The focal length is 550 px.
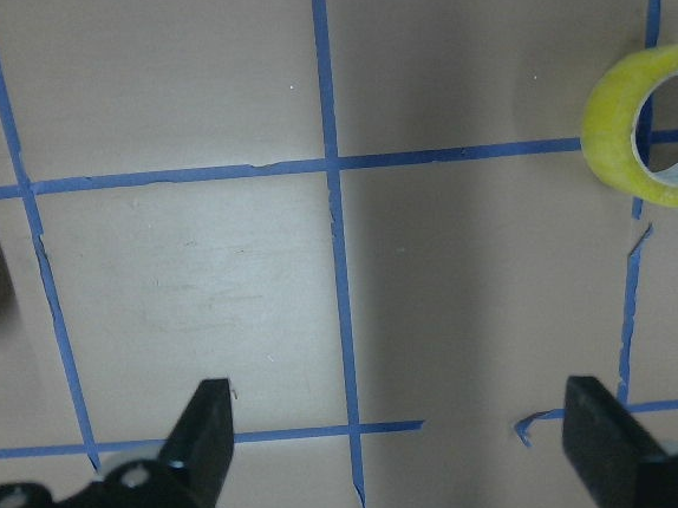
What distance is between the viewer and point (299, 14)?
393 millimetres

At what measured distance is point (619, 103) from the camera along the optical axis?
366 millimetres

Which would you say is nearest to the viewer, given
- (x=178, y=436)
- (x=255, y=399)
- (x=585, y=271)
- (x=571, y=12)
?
(x=178, y=436)

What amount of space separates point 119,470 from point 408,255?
35.2cm

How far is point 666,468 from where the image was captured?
0.327ft

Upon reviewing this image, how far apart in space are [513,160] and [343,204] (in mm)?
135

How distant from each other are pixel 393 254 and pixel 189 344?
0.18 metres

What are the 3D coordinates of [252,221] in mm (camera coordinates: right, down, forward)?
(-68, -25, 429)

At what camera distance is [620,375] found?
17.98 inches

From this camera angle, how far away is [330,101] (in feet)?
1.34

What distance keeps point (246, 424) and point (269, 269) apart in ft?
0.46

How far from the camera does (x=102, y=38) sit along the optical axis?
1.302 feet

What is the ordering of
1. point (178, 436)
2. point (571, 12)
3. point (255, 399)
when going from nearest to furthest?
point (178, 436) → point (571, 12) → point (255, 399)

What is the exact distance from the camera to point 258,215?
0.43m

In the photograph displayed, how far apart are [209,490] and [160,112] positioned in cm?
34.7

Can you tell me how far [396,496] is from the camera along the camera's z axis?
486mm

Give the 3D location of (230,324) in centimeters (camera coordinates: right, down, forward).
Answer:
(-8.8, 5.8, 45.0)

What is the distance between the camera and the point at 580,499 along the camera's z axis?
48.5 cm

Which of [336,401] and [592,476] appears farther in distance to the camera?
[336,401]

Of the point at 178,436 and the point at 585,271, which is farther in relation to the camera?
the point at 585,271

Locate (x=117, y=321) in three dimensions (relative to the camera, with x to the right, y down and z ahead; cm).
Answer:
(-18.0, 5.5, 44.9)

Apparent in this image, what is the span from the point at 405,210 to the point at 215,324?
0.589 feet

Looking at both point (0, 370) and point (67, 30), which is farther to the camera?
point (0, 370)
